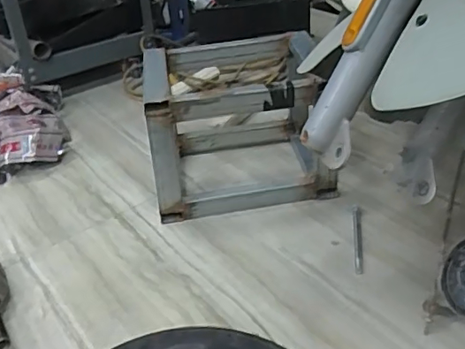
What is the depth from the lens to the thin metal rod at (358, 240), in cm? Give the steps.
Opposite edges: (356, 205), (359, 274)
Real size across the view: about 11.0 cm
Size in the image = sqrt((359 - 356)^2 + (274 - 205)^2) = 69 px
Focal length: about 530 px
Depth = focal length * real size / size in the image = 530 * 11.0 / 69 = 84.5 cm
